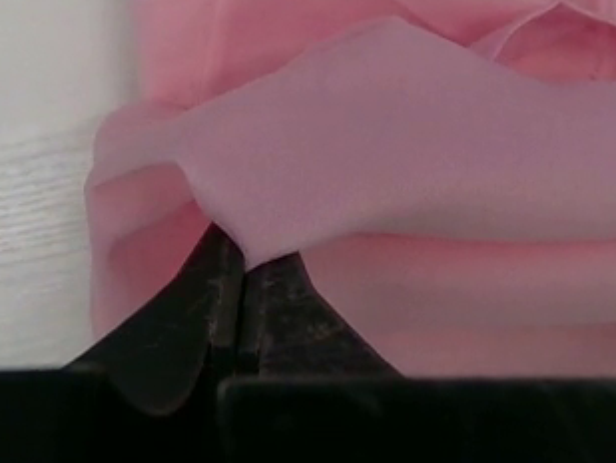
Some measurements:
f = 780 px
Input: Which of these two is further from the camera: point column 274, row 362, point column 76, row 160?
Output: point column 76, row 160
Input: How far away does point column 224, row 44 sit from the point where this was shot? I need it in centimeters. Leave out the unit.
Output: 20.3
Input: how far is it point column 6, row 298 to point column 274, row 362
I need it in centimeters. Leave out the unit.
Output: 15.6
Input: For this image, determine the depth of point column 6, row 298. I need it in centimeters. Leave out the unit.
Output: 21.6
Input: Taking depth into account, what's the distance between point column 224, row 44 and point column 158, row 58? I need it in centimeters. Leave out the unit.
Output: 1.8
